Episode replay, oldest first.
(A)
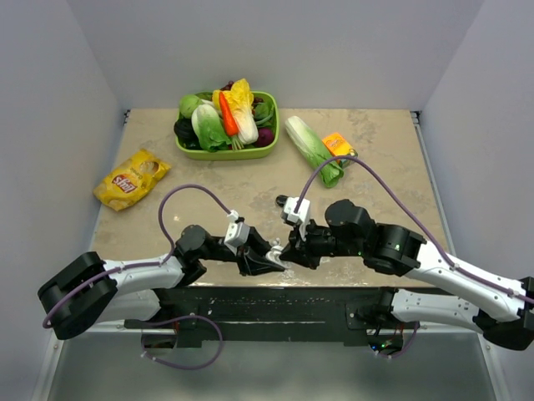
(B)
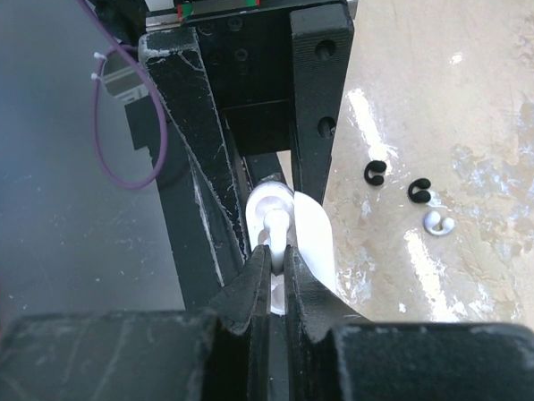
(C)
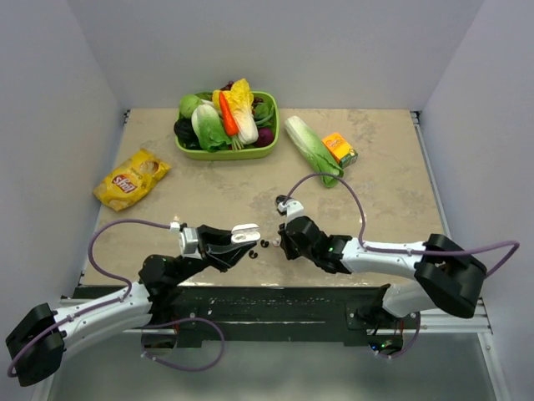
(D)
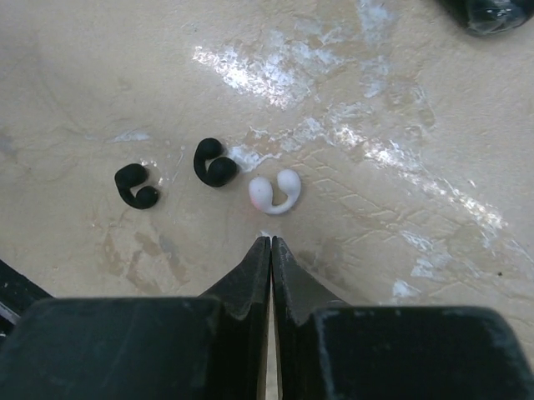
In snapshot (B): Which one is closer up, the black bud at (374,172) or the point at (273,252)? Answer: The point at (273,252).
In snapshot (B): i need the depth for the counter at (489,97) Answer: Approx. 366 millimeters.
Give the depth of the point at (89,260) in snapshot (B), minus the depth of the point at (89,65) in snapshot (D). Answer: 235 millimeters.
